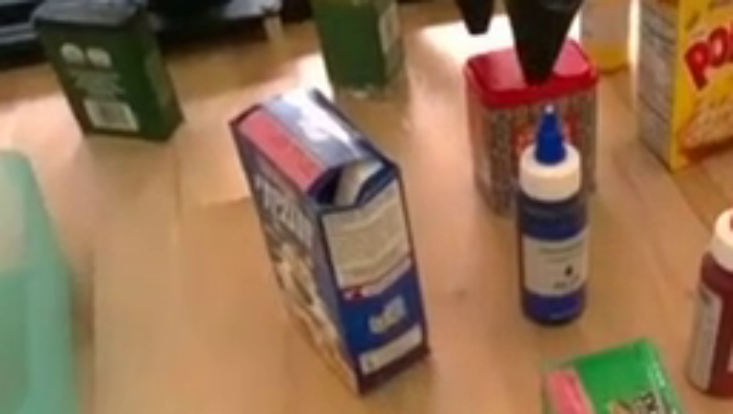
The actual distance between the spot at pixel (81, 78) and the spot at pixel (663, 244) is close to thirty-six centimetres.
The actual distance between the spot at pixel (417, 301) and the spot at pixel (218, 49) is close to thirty-four centimetres.
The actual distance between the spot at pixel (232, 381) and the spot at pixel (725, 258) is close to twenty-five centimetres.
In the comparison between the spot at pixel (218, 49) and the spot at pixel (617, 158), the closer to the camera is the spot at pixel (617, 158).
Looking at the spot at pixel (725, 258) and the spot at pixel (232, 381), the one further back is the spot at pixel (232, 381).
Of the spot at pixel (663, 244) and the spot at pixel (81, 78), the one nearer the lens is the spot at pixel (663, 244).
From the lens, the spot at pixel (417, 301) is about forty-three centimetres away.
